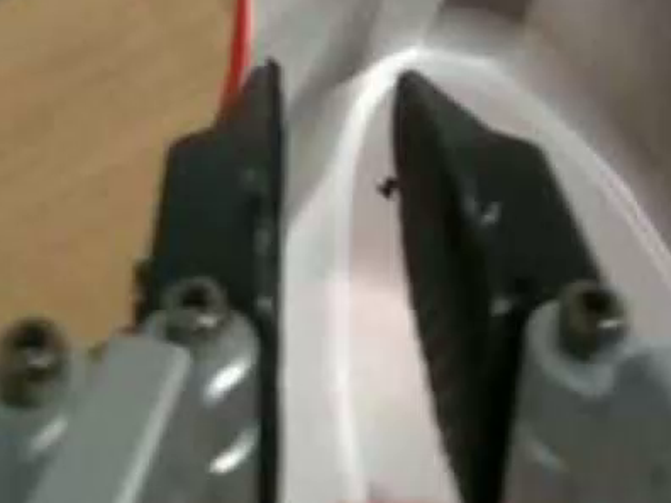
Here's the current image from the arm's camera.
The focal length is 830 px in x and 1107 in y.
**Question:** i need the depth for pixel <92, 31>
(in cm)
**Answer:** 59.2

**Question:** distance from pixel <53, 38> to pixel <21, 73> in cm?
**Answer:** 3.6

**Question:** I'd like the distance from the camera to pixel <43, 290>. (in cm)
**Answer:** 46.6

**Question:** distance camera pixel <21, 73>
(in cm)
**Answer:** 55.9

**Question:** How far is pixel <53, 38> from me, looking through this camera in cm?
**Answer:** 58.3

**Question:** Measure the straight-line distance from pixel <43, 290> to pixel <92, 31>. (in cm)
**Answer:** 18.9

